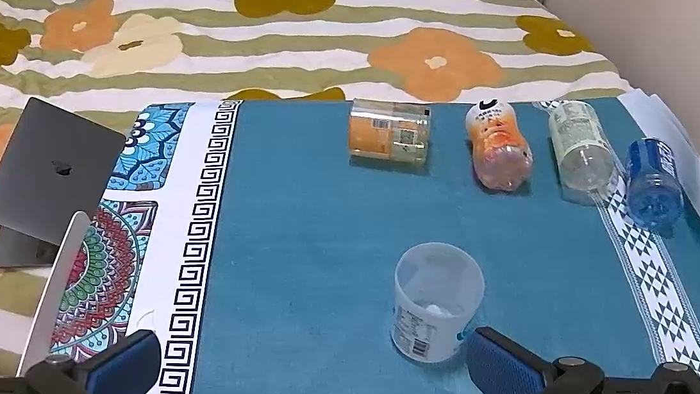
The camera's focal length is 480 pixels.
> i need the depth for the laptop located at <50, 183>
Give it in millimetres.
around 682 mm
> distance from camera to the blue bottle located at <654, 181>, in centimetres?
around 39.5 cm
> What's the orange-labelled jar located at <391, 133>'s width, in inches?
around 3.2 in
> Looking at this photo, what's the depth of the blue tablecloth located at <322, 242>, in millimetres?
around 434 mm
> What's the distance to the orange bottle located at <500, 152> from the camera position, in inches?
around 17.0 in
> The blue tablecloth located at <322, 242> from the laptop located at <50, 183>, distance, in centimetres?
around 50.4 cm
